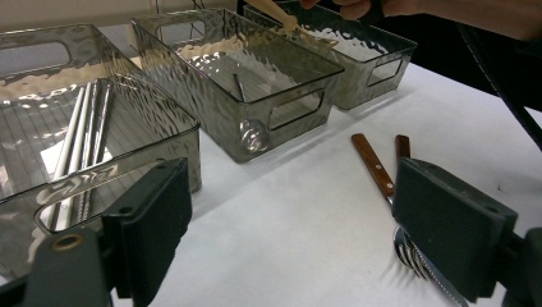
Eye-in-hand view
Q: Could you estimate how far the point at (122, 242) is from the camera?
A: 6.3 cm
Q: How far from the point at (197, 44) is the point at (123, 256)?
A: 46.5 cm
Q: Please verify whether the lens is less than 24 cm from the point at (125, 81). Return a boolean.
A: false
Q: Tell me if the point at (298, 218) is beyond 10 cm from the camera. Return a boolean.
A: true
